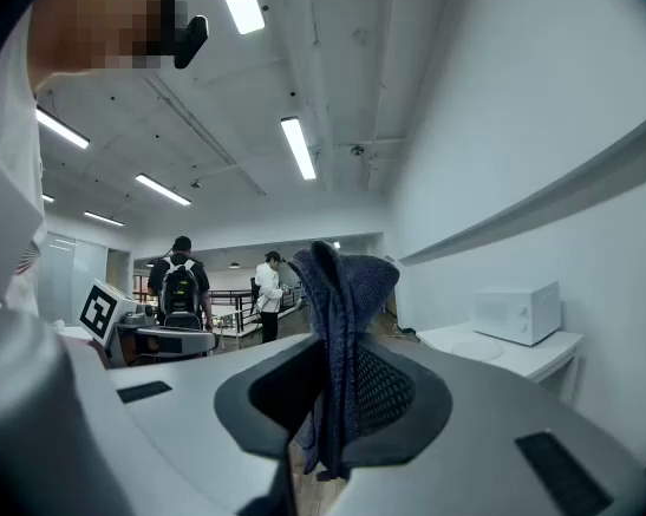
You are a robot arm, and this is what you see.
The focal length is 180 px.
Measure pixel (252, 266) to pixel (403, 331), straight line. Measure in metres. roughly 4.53 m
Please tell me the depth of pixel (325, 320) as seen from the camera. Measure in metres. roughly 0.10 m
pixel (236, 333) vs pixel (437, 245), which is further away pixel (236, 333)
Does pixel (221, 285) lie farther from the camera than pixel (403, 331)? yep
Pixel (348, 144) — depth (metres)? roughly 2.24 m
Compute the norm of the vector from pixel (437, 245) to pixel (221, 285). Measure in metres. roughly 5.97 m
